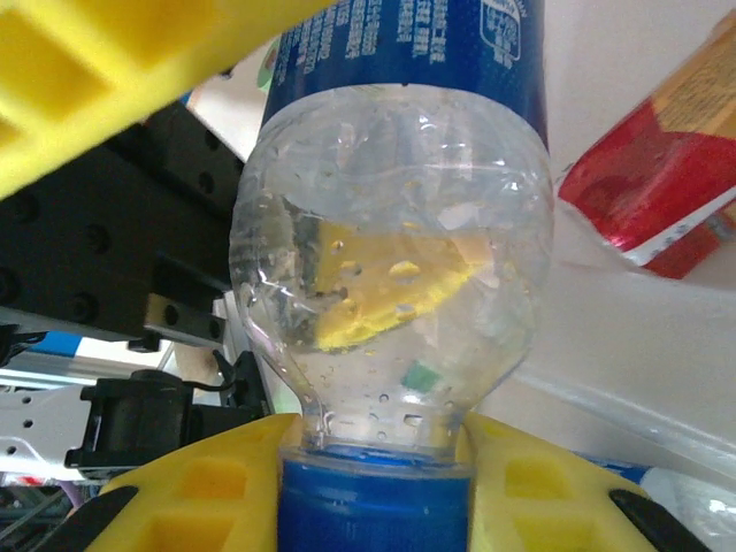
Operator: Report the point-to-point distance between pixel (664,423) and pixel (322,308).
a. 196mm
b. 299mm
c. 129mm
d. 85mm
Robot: c. 129mm
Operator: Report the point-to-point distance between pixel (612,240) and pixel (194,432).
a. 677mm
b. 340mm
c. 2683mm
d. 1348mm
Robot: b. 340mm
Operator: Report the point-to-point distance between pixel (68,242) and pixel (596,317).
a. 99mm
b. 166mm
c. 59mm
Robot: b. 166mm
